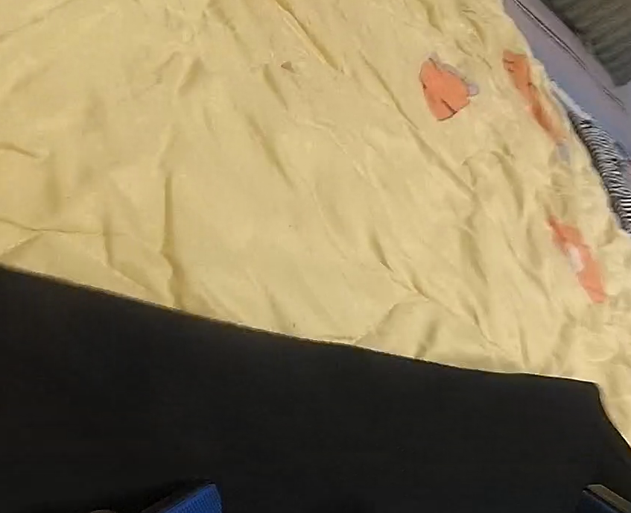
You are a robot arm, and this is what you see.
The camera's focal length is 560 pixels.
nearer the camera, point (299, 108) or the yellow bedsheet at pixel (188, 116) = yellow bedsheet at pixel (188, 116)
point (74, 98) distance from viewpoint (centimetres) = 18.0
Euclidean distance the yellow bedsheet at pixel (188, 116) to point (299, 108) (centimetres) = 6.7
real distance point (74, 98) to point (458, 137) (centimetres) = 27.1
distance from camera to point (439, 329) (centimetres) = 25.0
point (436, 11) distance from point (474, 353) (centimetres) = 35.7
